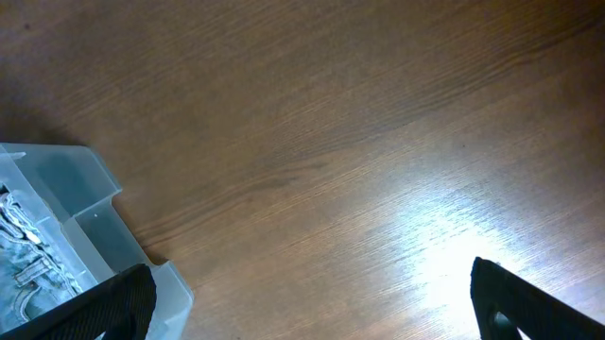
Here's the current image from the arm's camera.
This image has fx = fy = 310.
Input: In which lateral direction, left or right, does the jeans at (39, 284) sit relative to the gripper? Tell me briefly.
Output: Left!
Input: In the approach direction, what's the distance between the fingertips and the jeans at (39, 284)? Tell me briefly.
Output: Approx. 137 mm.
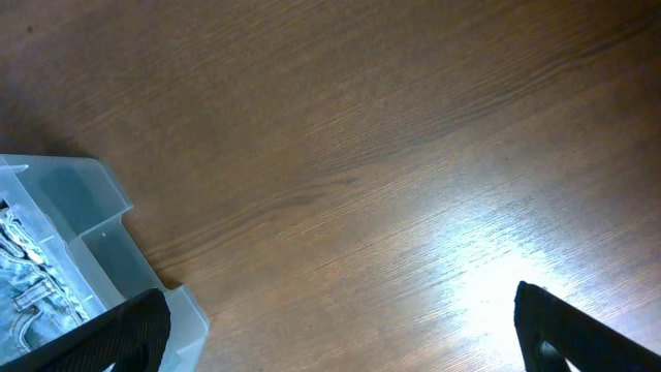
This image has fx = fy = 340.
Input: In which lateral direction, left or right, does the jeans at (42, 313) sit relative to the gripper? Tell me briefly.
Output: Left!
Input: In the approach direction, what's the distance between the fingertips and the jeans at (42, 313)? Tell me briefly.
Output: Approx. 137 mm.
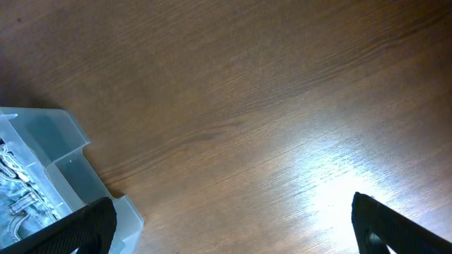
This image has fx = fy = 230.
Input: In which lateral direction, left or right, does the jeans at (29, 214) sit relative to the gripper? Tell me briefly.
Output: Left!
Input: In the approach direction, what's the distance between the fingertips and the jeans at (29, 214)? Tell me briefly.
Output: Approx. 136 mm.
